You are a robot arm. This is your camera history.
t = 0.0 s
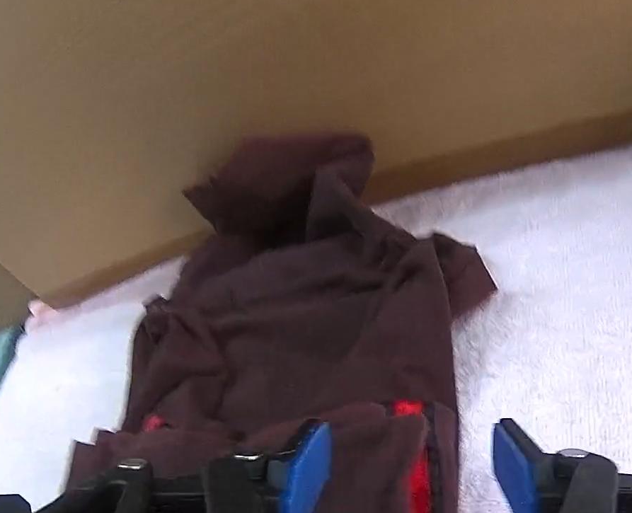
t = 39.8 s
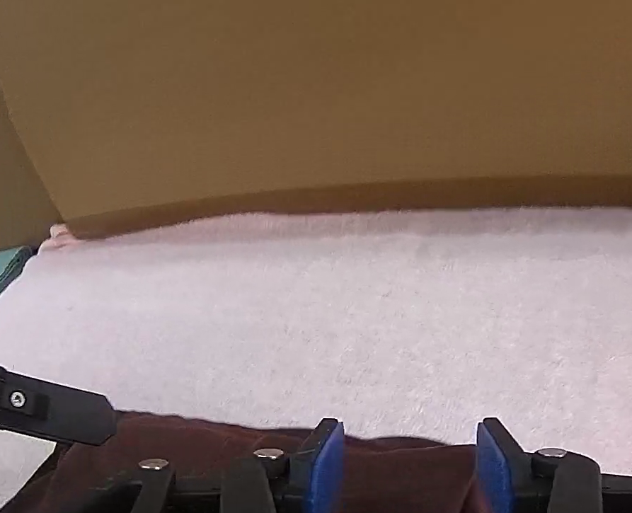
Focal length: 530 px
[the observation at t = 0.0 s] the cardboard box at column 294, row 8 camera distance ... 31.0 cm
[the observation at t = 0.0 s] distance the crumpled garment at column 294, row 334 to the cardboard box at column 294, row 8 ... 20.1 cm
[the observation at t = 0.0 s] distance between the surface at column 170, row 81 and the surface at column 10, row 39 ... 14.8 cm
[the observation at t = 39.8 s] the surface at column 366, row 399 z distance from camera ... 25.9 cm
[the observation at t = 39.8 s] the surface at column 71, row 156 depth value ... 50.0 cm
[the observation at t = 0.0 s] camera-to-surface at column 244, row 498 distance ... 7.9 cm
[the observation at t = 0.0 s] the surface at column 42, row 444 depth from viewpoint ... 40.3 cm
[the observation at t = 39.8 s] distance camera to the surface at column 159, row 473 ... 8.8 cm
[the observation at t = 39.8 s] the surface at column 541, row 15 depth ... 27.7 cm
